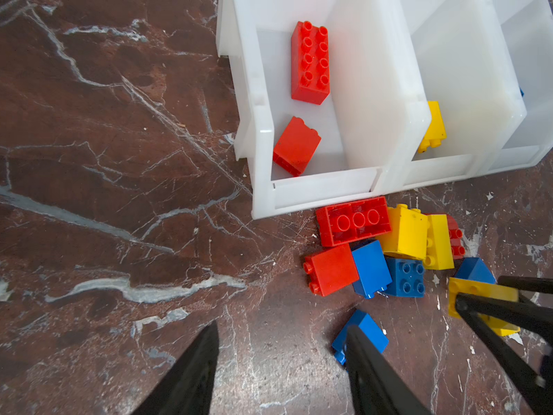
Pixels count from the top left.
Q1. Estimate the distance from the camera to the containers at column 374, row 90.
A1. 186 mm

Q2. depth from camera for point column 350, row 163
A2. 228 mm

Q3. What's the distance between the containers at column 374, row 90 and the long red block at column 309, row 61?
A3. 67 mm

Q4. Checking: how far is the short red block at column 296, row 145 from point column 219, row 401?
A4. 193 mm

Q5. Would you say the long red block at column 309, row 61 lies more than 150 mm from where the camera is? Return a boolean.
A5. True

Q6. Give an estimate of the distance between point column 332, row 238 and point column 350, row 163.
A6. 74 mm

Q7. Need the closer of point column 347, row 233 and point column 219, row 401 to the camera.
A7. Point column 219, row 401

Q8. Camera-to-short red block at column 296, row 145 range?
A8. 202 mm

